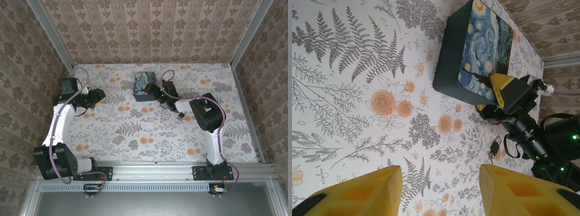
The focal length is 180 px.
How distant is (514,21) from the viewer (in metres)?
0.625

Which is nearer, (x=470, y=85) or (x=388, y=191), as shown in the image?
(x=388, y=191)

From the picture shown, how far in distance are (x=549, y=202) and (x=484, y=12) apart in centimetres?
34.1

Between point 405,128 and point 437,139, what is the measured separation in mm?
81

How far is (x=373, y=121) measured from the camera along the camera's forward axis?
26.7cm

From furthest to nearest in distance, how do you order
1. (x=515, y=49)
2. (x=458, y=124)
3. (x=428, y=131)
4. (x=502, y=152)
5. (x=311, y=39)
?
(x=515, y=49)
(x=502, y=152)
(x=458, y=124)
(x=428, y=131)
(x=311, y=39)

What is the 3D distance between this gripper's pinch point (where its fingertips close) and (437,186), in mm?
301

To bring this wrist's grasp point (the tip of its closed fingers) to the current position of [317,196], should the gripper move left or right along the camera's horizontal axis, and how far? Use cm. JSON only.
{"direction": "left", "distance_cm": 4.5}

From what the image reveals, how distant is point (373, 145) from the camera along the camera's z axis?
267 millimetres

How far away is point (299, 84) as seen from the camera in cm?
20.4

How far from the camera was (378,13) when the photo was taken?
26.6 cm

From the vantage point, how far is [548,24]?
613 millimetres

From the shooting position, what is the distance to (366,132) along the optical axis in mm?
259

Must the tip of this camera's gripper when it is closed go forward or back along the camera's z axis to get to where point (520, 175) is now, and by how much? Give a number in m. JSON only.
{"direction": "back", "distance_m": 0.019}

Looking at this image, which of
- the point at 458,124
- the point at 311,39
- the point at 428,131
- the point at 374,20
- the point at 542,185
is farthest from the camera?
the point at 458,124

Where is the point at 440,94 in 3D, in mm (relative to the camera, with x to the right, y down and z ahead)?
(5, -27, 362)

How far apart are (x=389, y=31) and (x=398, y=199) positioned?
0.863 ft

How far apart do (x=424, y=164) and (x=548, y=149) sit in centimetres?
24.3

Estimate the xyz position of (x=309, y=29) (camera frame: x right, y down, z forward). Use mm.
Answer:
(-154, -95, 209)

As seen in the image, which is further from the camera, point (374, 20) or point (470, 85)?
point (470, 85)

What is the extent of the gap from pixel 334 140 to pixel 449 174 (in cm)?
25.2

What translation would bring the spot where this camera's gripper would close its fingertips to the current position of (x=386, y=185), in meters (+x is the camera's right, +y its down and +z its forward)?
(-0.022, -0.003, -0.023)

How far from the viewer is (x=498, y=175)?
0.077m

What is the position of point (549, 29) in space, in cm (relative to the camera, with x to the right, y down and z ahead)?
(41.3, -29.0, 63.8)

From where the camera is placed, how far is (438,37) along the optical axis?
353 mm

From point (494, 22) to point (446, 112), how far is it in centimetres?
20.2

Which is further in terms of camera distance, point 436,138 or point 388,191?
point 436,138
